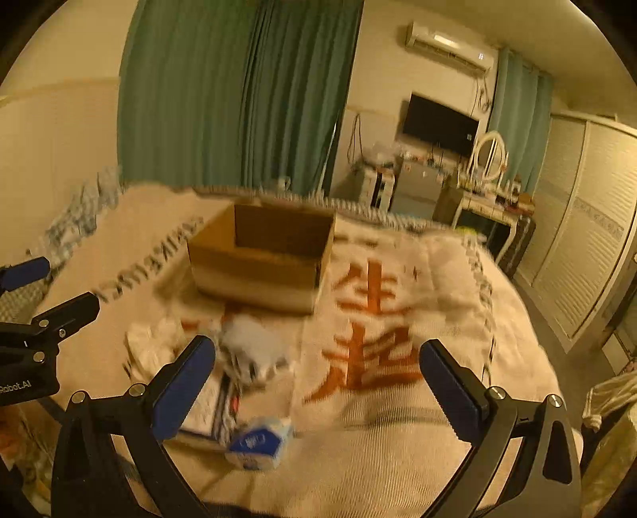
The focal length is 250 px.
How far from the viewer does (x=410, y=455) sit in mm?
152

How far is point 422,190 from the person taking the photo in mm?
1808

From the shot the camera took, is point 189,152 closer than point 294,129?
Yes

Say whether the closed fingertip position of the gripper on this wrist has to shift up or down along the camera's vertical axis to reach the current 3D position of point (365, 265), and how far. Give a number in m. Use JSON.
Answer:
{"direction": "up", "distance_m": 0.039}

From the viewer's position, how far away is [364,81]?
1.707 meters

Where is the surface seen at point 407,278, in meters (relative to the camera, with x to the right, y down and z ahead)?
(0.185, 0.023, 0.483)

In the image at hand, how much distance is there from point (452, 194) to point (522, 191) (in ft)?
3.237

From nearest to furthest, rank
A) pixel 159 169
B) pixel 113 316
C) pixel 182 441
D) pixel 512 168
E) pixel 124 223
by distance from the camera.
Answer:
pixel 182 441, pixel 113 316, pixel 124 223, pixel 159 169, pixel 512 168

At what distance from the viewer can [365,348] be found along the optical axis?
35.5 centimetres

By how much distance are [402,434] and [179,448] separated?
0.795ft

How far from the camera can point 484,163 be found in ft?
5.993

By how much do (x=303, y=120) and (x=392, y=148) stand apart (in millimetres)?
848

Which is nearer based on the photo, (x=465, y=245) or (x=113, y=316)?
(x=113, y=316)

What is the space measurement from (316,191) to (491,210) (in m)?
1.644

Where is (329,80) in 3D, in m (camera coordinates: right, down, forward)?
(0.105, -1.694, 1.759)

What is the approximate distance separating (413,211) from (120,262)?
1986 mm

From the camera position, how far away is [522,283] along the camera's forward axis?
6.186 ft

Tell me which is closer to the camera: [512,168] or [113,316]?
[113,316]

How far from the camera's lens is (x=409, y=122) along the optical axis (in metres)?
1.801

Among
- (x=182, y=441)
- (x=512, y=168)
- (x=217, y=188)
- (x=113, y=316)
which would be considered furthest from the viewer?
(x=512, y=168)

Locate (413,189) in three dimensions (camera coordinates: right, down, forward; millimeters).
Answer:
(768, -624, 1810)

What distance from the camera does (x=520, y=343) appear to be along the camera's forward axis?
36.5 centimetres

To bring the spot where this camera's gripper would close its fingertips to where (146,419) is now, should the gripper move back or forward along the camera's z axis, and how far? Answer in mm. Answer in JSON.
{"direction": "back", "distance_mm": 80}

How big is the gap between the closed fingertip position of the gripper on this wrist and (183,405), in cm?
7.9

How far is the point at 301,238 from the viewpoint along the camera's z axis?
51.1 centimetres

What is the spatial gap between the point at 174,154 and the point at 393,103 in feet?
5.991

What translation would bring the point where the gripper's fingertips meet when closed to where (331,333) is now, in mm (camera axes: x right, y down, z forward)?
(19, 65, 238)
